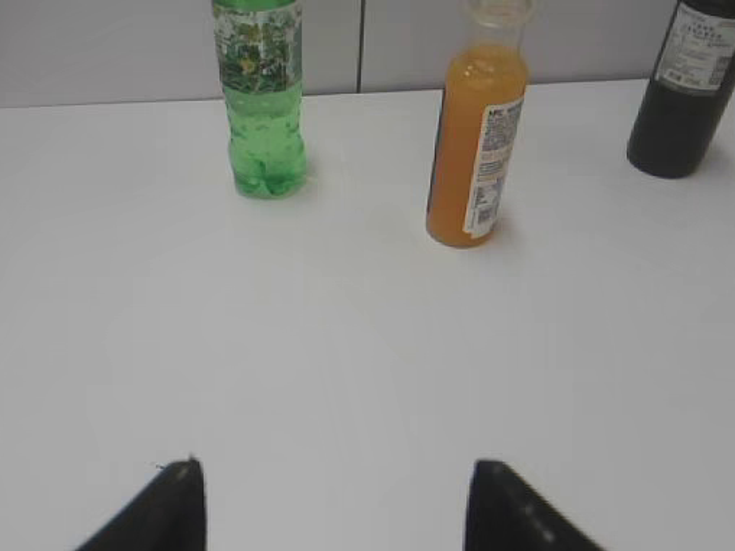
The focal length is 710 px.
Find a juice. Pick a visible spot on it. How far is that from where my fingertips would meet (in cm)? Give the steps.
Where the fingertips would meet: pixel (335, 516), depth ≈ 12.0 cm
Juice: pixel (474, 152), depth ≈ 45.9 cm
Ahead = object depth - fingertip depth = 45.9 - 12.0 = 33.9 cm
Right of the fingertips ≈ 9.6 cm
Down from the fingertips ≈ -14.4 cm
Total distance = √(ahead² + right² + down²) = √(33.9² + 9.6² + (-14.4)²) = 38.1 cm
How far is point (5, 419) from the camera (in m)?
0.405
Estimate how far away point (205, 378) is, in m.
0.429
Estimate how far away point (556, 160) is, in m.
0.599
